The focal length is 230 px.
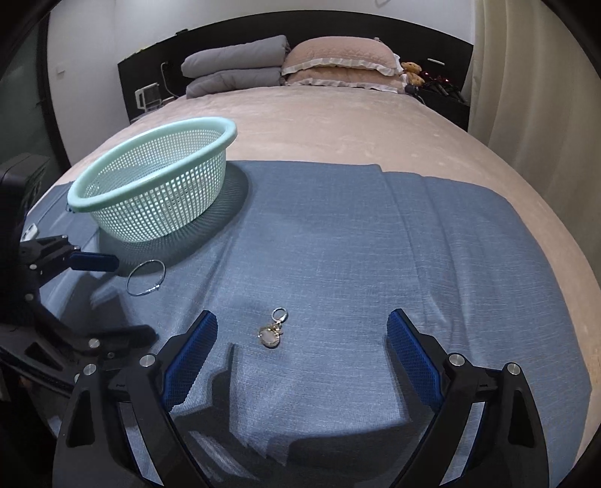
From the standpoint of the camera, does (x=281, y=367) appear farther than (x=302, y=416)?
Yes

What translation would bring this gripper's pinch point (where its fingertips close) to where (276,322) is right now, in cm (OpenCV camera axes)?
(-1.6, 0.9, 1.0)

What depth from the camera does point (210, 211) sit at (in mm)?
223

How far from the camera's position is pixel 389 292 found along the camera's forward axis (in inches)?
5.80

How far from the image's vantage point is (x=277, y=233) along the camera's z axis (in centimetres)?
19.4

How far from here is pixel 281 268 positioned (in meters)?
0.169

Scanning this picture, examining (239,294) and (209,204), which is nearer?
(239,294)

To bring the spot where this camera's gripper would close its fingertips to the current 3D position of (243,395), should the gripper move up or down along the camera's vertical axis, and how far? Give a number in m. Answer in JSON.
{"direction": "down", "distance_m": 0.044}

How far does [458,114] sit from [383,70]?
1.952 ft

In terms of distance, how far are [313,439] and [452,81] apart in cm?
192.8

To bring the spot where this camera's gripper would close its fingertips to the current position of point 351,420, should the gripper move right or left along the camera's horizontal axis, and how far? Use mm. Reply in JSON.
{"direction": "right", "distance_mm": 26}

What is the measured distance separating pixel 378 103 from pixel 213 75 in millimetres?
971

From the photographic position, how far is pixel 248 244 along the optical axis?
18.9 centimetres

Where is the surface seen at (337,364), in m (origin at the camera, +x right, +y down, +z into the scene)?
(0.021, 0.065, 0.117)

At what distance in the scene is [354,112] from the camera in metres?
0.500

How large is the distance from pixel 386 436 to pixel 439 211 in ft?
0.681

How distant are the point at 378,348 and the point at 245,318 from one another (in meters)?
0.085

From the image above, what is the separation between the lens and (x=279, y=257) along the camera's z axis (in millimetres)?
177

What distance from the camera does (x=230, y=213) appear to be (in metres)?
0.217

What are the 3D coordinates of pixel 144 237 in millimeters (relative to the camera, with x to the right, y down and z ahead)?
(-146, -11, 179)

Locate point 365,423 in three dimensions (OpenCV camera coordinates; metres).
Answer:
(0.034, 0.091, 0.090)

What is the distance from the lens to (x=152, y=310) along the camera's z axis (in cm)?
14.6

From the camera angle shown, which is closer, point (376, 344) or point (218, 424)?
point (218, 424)

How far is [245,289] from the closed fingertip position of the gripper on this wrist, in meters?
0.049

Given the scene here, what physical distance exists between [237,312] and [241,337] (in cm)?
1.9

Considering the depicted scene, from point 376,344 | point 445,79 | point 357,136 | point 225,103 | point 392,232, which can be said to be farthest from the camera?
point 445,79

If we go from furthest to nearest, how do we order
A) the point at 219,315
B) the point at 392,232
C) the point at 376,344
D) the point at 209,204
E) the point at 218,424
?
the point at 209,204, the point at 392,232, the point at 219,315, the point at 376,344, the point at 218,424
